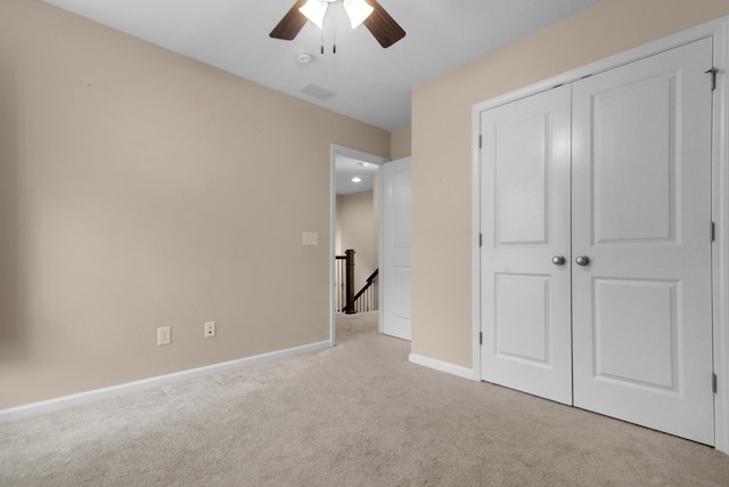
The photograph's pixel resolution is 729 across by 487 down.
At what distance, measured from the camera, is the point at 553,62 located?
7.72 ft

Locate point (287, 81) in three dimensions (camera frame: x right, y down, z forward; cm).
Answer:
(-70, -147, 316)

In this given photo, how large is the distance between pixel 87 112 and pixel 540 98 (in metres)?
3.06

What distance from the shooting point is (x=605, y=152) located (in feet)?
6.88

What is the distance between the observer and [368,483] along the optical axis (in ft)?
4.83

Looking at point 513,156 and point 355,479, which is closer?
point 355,479

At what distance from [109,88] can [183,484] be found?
2.49 metres

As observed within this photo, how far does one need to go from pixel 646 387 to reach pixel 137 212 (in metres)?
3.40

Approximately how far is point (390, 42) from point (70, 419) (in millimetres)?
2856

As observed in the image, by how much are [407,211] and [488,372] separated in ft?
6.60

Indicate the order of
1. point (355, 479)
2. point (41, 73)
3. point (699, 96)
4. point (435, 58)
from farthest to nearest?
point (435, 58), point (41, 73), point (699, 96), point (355, 479)

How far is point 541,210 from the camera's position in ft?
7.82

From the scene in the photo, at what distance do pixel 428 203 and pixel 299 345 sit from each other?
73.1 inches

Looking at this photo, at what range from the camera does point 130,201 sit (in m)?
2.47

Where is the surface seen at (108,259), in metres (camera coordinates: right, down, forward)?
(-1.74, 0.11, 2.37)

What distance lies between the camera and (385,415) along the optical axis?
82.1 inches

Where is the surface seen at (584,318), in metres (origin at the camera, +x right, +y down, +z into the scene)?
(1.38, 0.47, 2.17)

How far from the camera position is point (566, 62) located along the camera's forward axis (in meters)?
2.29

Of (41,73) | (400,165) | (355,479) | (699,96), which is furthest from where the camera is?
(400,165)

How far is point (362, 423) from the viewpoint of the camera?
1991mm

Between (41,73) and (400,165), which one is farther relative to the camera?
(400,165)

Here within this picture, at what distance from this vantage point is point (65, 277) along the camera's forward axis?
221 cm

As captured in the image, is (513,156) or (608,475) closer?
(608,475)
